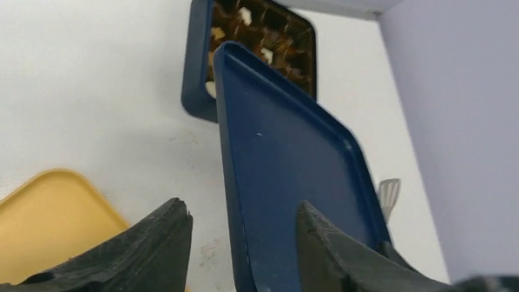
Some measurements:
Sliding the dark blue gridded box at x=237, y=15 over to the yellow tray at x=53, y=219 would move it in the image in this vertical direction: down.
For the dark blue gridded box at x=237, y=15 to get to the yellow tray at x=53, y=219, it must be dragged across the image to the left.
